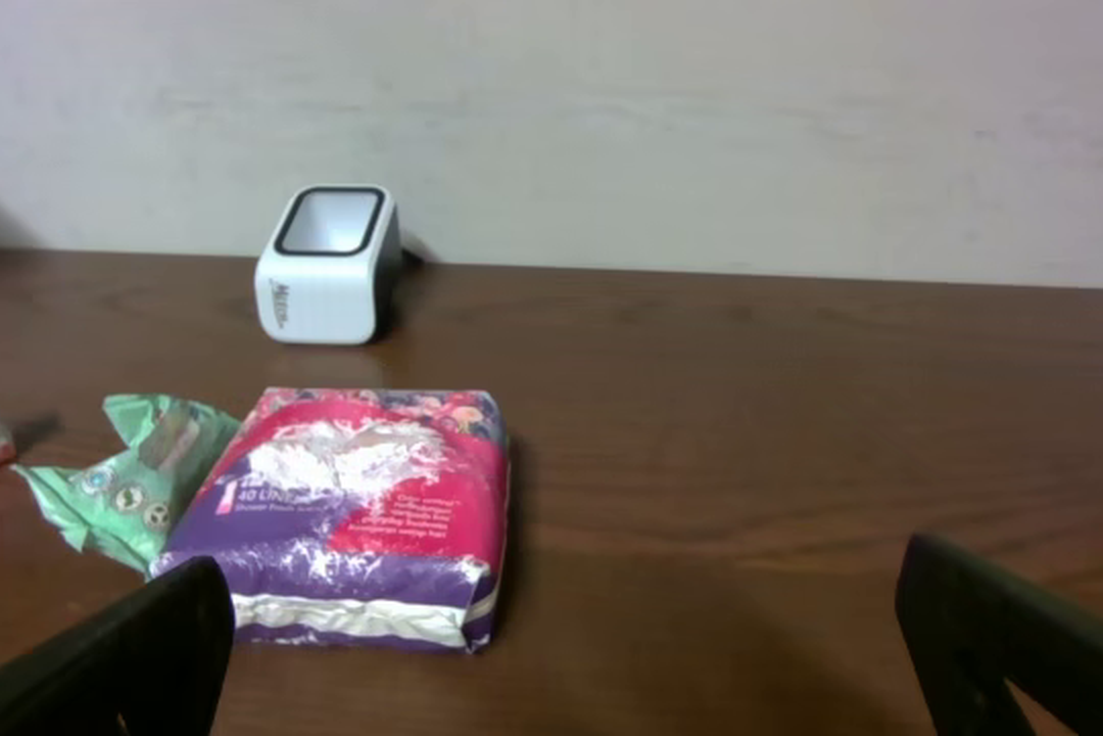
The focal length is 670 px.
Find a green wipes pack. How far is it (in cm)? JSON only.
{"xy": [113, 503], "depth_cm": 29.0}
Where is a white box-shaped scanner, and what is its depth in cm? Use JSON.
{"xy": [331, 258], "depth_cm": 47.0}
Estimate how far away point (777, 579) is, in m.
0.305
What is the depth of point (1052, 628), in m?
0.067
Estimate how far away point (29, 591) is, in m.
0.301
